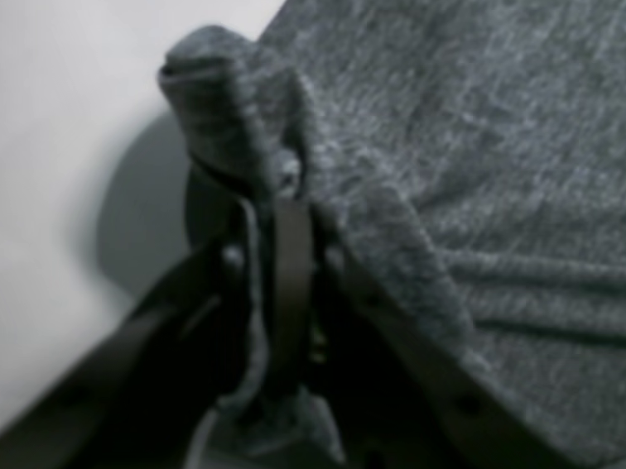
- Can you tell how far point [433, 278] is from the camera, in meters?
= 0.143
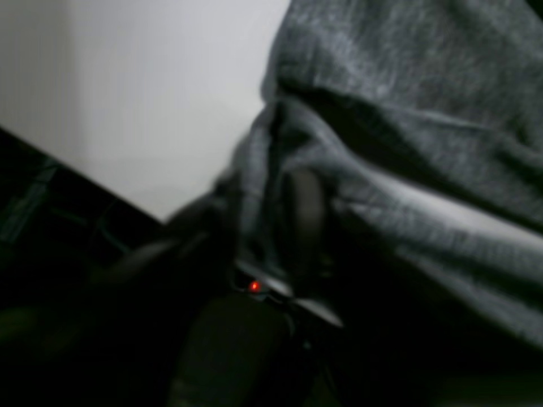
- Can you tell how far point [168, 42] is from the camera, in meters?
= 0.140
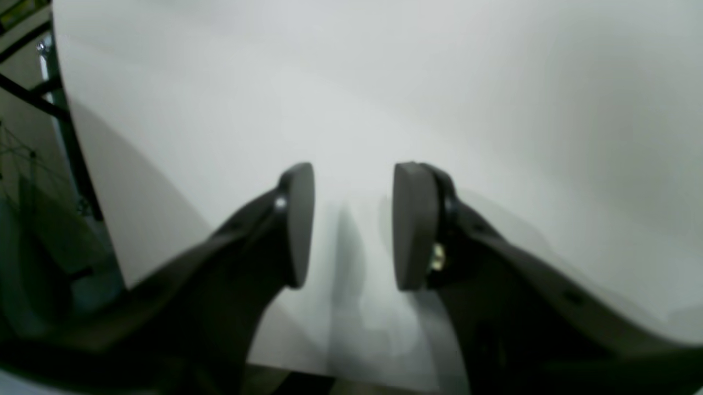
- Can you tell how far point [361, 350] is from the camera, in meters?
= 0.168
